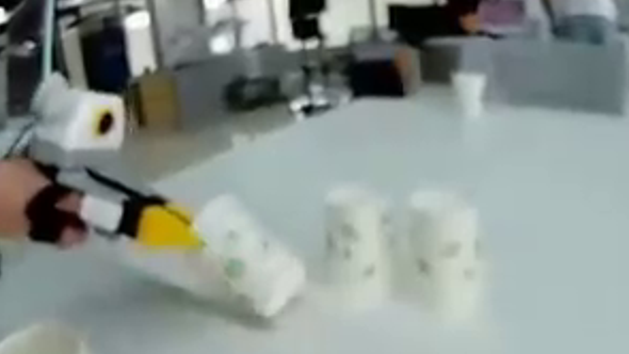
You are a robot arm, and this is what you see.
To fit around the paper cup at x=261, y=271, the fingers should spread 5.1 centimetres.
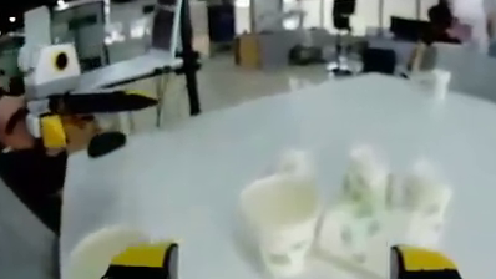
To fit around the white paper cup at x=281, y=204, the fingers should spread 5.8 centimetres.
